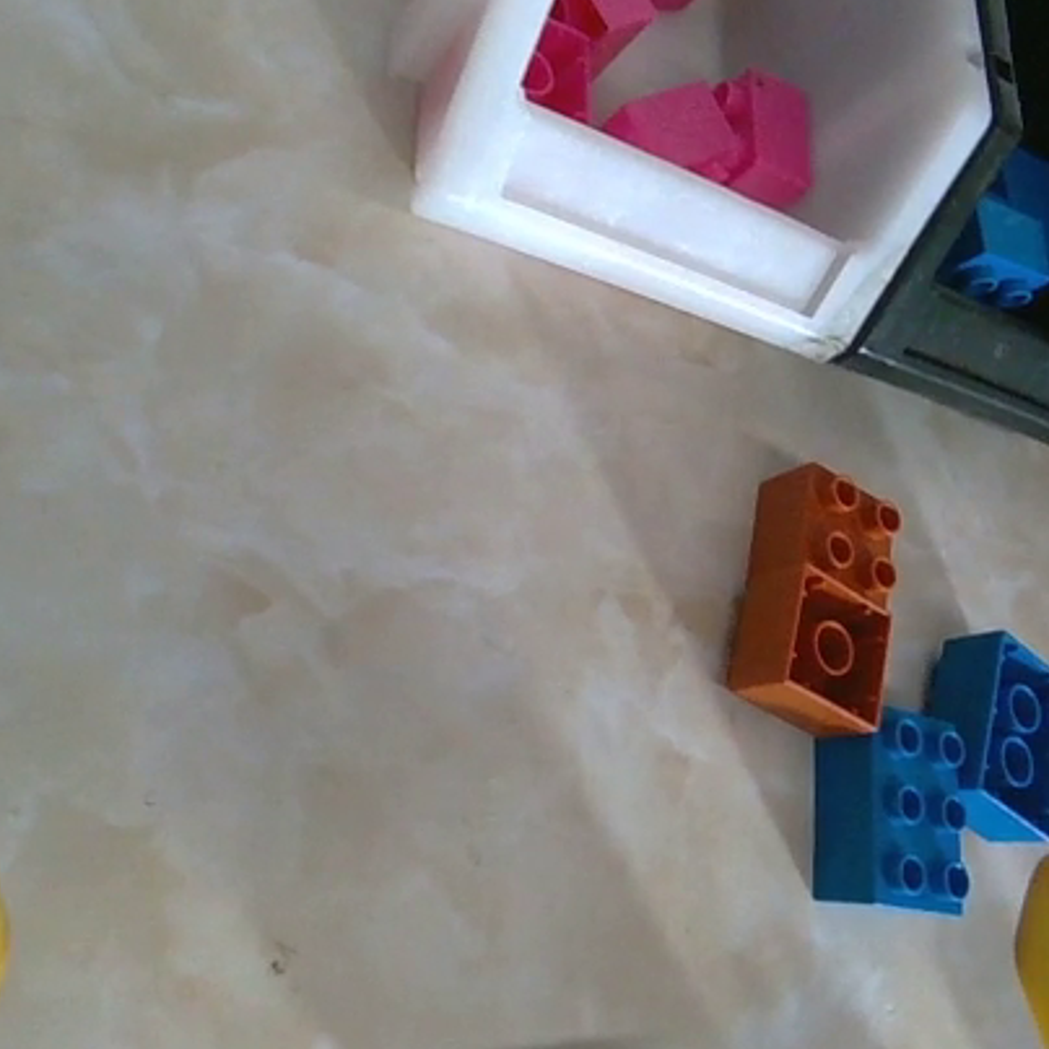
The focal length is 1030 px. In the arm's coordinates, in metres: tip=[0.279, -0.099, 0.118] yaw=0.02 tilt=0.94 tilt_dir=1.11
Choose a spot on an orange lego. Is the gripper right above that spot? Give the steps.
Orange lego: at (821, 595)
Spot straight below the gripper: (186, 892)
Gap right in the picture ≈ 0.140 m
Gap up in the picture ≈ 0.069 m
Picture right, in the arm's axes = (cos(yaw), sin(yaw)) = (cos(0.02), sin(0.02)) = (1.000, 0.020)
Picture up, in the arm's axes = (-sin(yaw), cos(yaw)) = (-0.020, 1.000)
Move = gap right · picture right + gap up · picture up = 0.140 · (1.000, 0.020) + 0.069 · (-0.020, 1.000) = (0.139, 0.072) m
New position = tip + move = (0.279, -0.099) + (0.139, 0.072) = (0.418, -0.027) m
Length of the move = √(0.139² + 0.072²) = 0.157 m
Lined up (within 0.02 m)? 0.157 ≥ 0.02, so no
